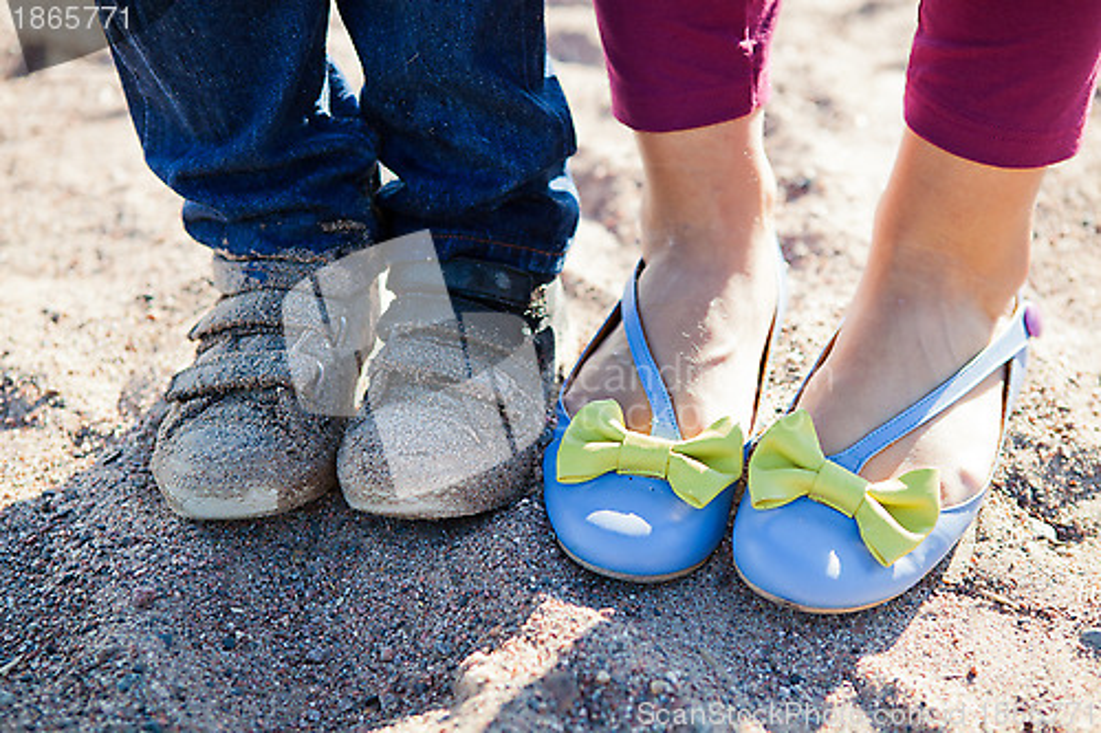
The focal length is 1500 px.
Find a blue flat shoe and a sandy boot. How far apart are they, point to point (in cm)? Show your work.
Blue flat shoe: at (639, 474), depth ≈ 71.1 cm
Sandy boot: at (265, 390), depth ≈ 75.1 cm
Offset in the image plane ≈ 18.9 cm
Depth offset = 75.1 − 71.1 = 4.0 cm
Total distance = √(offset in the image plane² + depth offset²) = √(18.9² + 4.0²) = 19.3 cm
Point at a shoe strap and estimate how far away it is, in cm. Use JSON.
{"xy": [952, 390], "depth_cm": 72.7}
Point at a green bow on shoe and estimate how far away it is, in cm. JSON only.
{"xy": [650, 454], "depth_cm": 70.8}
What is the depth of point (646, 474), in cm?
71.0
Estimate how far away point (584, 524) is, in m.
0.700
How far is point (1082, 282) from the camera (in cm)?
95.8
